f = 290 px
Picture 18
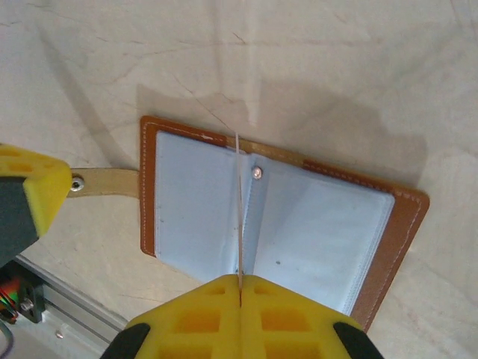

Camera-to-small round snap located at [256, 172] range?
~15.2 cm.
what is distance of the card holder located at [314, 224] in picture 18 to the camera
~14.6 cm.
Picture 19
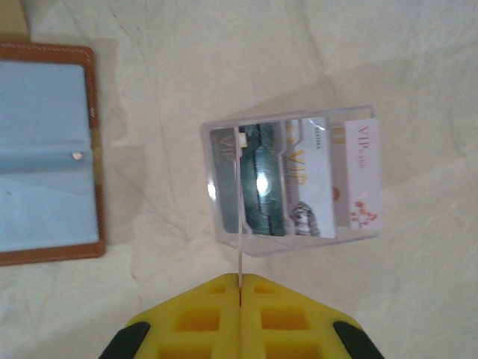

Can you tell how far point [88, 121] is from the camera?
~21.5 cm.
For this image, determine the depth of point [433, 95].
~30.1 cm.
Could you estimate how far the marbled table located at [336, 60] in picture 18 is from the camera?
~12.9 cm.
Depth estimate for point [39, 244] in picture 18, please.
~29.4 cm.
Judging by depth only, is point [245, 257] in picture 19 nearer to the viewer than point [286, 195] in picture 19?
No.
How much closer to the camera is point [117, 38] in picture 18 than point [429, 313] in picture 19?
17.8 cm.
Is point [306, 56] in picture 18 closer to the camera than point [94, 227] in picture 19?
Yes.
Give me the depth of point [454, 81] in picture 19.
~30.5 cm.
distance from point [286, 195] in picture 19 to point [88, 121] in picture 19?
~16.1 cm.
